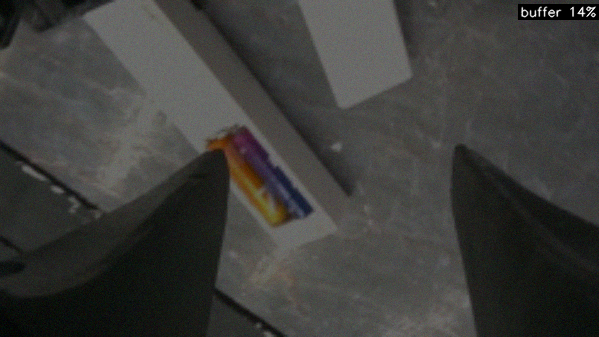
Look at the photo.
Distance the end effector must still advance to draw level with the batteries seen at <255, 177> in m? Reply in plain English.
Ignoring sideways offset, the batteries seen at <255, 177> are ahead of the fingertips along the gripper's pointing direction by 0.036 m.
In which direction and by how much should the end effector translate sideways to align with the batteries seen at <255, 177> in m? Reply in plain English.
The TCP must translate sideways to align with the batteries seen at <255, 177>, by 0.033 m to the left.
